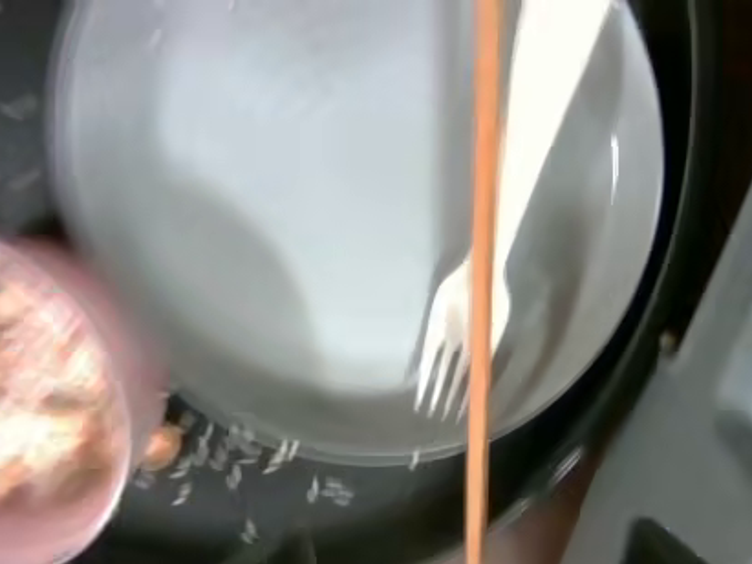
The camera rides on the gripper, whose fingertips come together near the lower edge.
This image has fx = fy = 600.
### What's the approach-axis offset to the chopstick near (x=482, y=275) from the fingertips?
Approx. 4.0 inches.

